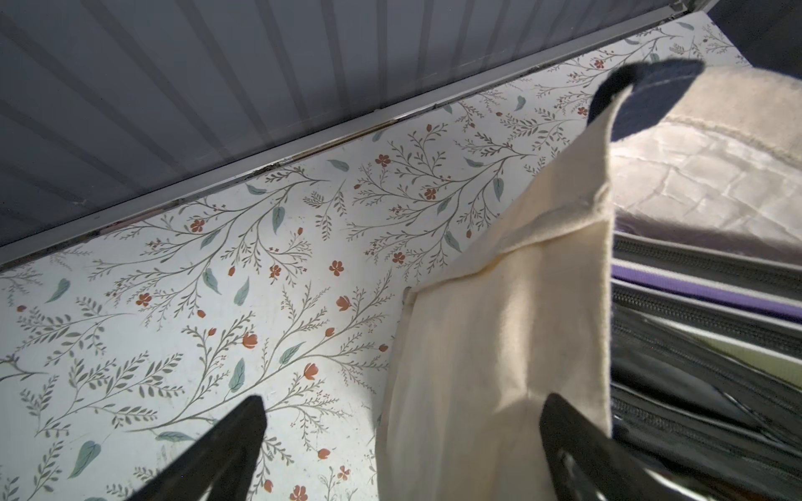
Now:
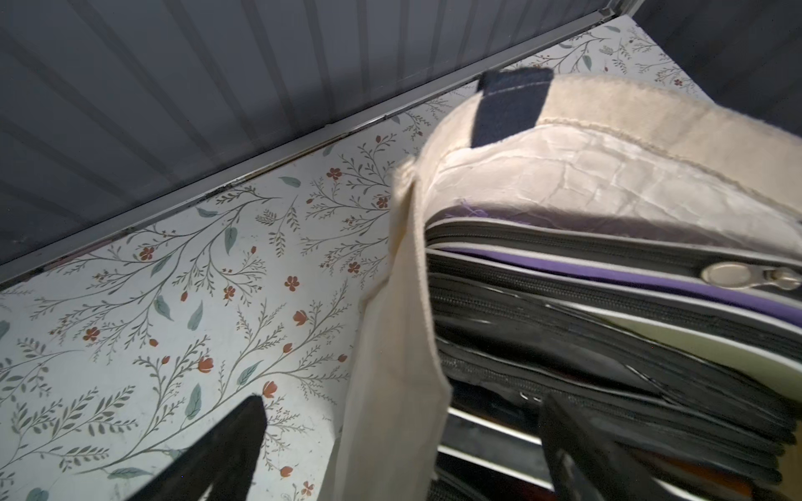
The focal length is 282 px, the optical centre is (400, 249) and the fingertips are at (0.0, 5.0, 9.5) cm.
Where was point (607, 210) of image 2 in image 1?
[709, 223]
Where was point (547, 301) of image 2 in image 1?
[642, 316]
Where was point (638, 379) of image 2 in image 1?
[735, 409]
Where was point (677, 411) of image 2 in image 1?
[777, 448]
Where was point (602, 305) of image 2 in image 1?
[706, 326]
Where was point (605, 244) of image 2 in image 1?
[717, 261]
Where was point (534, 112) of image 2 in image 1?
[665, 109]
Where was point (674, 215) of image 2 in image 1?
[796, 235]
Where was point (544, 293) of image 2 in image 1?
[636, 307]
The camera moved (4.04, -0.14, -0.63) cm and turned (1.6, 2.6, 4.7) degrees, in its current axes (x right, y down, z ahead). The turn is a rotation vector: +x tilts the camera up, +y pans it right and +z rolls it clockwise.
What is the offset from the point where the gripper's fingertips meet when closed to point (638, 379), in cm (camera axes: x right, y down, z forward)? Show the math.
In image 1: (735, 409)
Lens distortion: small
Corrected for the turn = (735, 409) rotated by (-1.6, -2.6, -4.7) degrees = (722, 384)
Disparity in x = 722 − 638 = 84 px
Pixels from centre = 722 − 400 = 322 px
Depth = (focal length × move right − pixels from centre × move ahead) / disparity = (282 × 4.04 − 322 × (-0.63)) / 84 = (1139.28 − (-202.86)) / 84 = 1342.14 / 84 = 16.0 cm
Right of the camera ≈ 13.5 cm
Down from the camera ≈ 7.0 cm
Offset = (right, down, depth) − fingertips = (13.5, 7.0, 16.0) − (0.0, 5.0, 9.5) = (13.5, 2.0, 6.5) cm
Between the fingers? no
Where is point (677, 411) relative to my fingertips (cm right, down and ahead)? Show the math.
In image 1: (777, 448)
Lens distortion: small
Corrected for the turn = (777, 448) rotated by (-1.6, -2.6, -4.7) degrees = (764, 418)
Disparity in x = 764 − 677 = 87 px
Pixels from centre = 764 − 400 = 364 px
Depth = (focal length × move right − pixels from centre × move ahead) / disparity = (282 × 4.04 − 364 × (-0.63)) / 87 = (1139.28 − (-229.32)) / 87 = 1368.6 / 87 = 15.7 cm
Right of the camera ≈ 15.5 cm
Down from the camera ≈ 8.5 cm
Offset = (right, down, depth) − fingertips = (15.5, 8.5, 15.7) − (0.0, 5.0, 9.5) = (15.5, 3.5, 6.2) cm
Between the fingers? no
